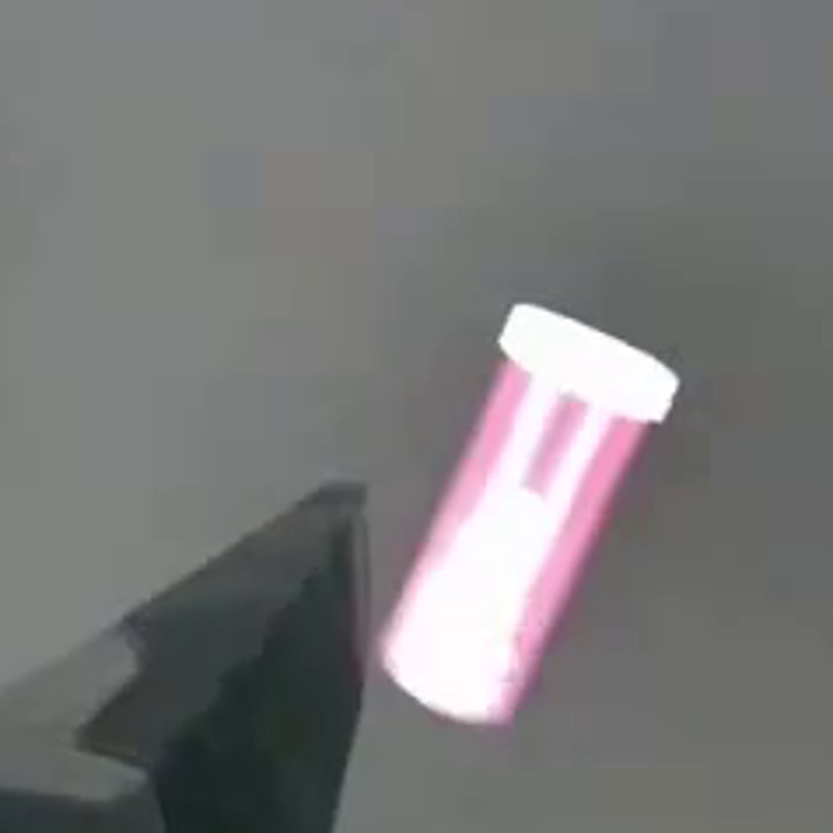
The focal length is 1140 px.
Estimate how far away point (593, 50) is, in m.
0.190
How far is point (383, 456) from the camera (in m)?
0.198
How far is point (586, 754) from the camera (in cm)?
19.7
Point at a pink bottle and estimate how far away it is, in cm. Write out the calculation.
Pixel: (582, 390)
Edge pixels: (420, 698), (603, 332)
Size in the image = sqrt((603 - 420)^2 + (698 - 332)^2) = 409 px
True size: about 6.6 cm
Depth = focal length * true size / size in the image = 1140 * 6.6 / 409 = 18.4 cm
